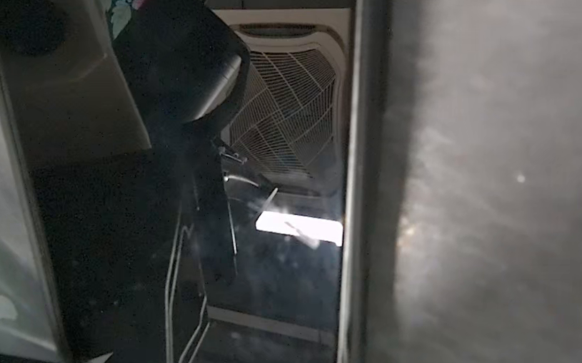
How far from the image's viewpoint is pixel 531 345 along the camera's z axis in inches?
2.99

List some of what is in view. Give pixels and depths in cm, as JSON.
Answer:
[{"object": "phone", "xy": [203, 194], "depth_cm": 9.6}]

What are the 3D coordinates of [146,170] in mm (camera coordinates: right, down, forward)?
(-29, -2, 100)

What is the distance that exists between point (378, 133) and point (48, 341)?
0.395 feet

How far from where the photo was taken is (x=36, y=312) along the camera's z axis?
141mm

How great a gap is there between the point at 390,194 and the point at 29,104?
76 millimetres

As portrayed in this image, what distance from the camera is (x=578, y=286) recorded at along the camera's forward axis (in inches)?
2.73

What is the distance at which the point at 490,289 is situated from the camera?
0.076 metres

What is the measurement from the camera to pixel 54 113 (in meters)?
0.102

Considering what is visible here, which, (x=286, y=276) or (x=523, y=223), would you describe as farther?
(x=286, y=276)

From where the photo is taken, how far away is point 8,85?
103 mm

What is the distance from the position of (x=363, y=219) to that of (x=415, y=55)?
0.027 meters

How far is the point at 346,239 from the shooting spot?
8.5 centimetres

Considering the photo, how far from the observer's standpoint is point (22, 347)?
0.153 metres

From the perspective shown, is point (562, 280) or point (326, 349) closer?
point (562, 280)

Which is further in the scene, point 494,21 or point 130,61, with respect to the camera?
point 130,61

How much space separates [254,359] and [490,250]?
58 mm

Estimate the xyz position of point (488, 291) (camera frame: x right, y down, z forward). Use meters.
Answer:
(0.033, 0.017, 0.076)
